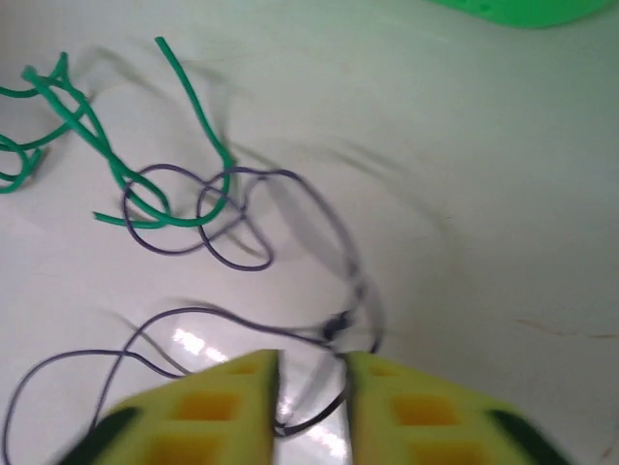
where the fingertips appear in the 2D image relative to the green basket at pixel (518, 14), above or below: Below.
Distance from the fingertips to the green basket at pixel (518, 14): 12 cm.
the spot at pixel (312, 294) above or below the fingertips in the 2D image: Above.
